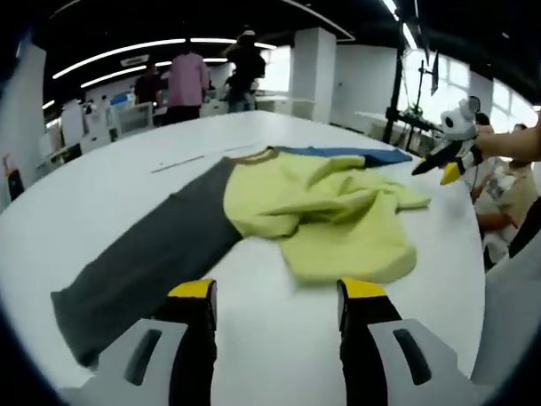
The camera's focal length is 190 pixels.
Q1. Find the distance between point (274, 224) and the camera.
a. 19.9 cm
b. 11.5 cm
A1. a

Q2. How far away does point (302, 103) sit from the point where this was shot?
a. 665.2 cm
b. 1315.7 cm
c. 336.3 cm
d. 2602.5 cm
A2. c

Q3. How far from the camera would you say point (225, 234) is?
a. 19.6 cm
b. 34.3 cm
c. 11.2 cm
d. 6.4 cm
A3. a

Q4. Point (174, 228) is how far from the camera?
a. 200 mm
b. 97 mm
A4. a

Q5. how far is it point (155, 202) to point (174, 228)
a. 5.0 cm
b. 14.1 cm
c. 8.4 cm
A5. c

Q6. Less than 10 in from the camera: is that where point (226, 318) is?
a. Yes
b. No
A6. a

